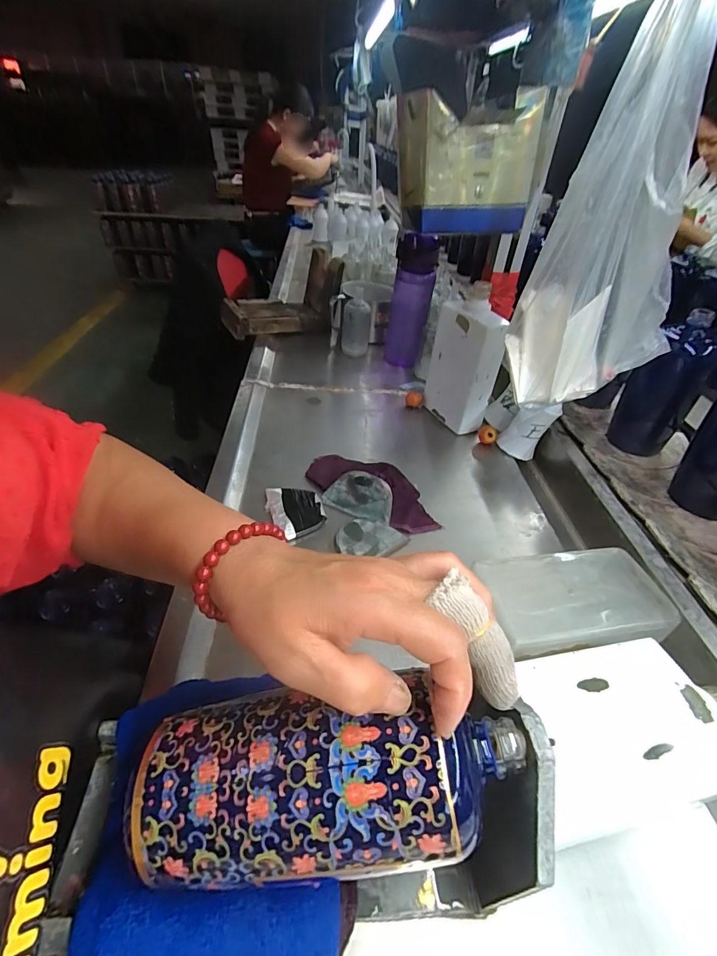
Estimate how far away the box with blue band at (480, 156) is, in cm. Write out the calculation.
Opposite edges: (397, 152), (537, 152)
Actual size ≈ 17.2 cm
Size in the image = 537 − 397 = 140 px
Focal length ≈ 430 px
Distance = focal length × actual size / size in the image = 430 × 17.2 / 140 = 52.8 cm
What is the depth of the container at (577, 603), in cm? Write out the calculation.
Opposite edges: (496, 617), (665, 594)
Actual size ≈ 15.9 cm
Size in the image = √((665 − 496)² + (617 − 594)²) = 171 px
Distance = focal length × actual size / size in the image = 430 × 15.9 / 171 = 40.0 cm
